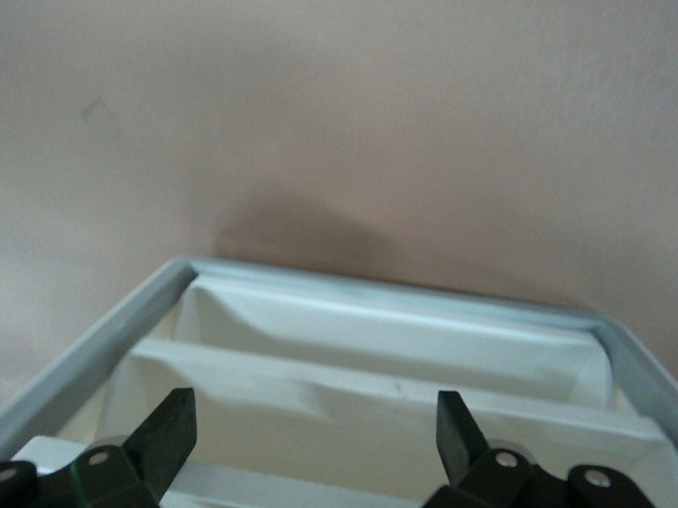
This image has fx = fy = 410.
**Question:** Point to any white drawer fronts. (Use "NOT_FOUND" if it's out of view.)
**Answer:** <372, 349>

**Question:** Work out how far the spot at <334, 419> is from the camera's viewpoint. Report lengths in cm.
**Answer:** 19.7 cm

